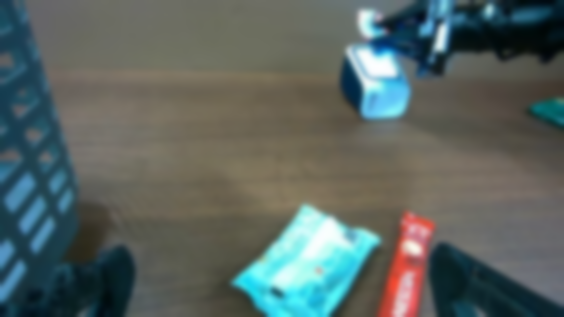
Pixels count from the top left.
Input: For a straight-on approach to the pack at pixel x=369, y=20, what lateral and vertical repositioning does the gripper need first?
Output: That's 127 millimetres right and 72 millimetres up.
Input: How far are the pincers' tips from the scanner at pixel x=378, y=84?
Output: Looks like 426 millimetres.
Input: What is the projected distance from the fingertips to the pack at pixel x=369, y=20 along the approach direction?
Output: Something like 399 millimetres.
